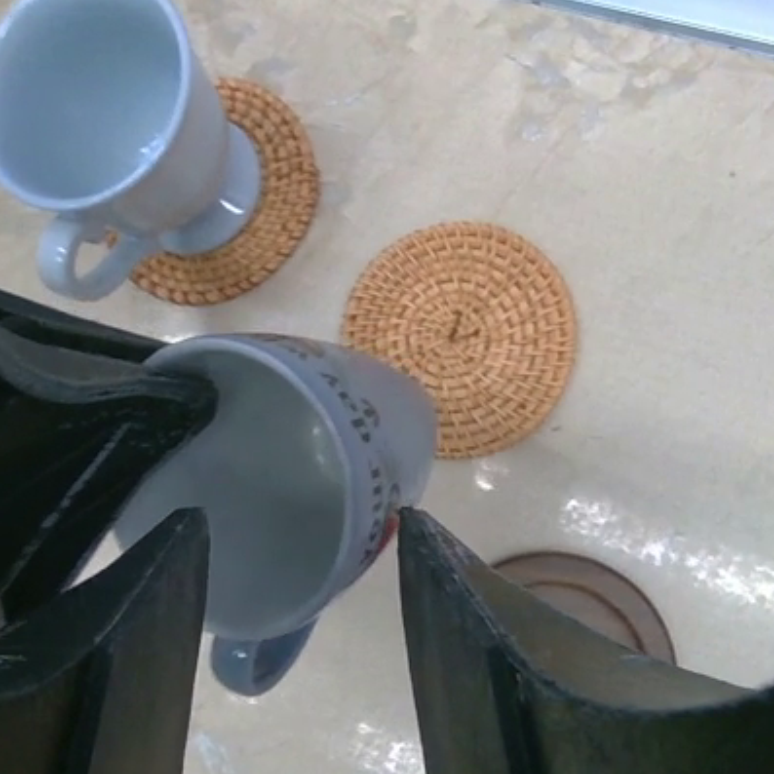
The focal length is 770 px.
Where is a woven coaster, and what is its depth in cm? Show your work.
Pixel: (463, 305)
Endpoints: (398, 241), (543, 417)
Size in pixels = sqrt((543 - 398)**2 + (417 - 241)**2) = 228 px
Physical size ~ 9.6 cm
Depth = focal length * physical size / size in pixels = 770 * 9.6 / 228 = 32.4 cm
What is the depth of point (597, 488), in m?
0.305
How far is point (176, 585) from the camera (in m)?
0.110
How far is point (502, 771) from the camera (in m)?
0.065
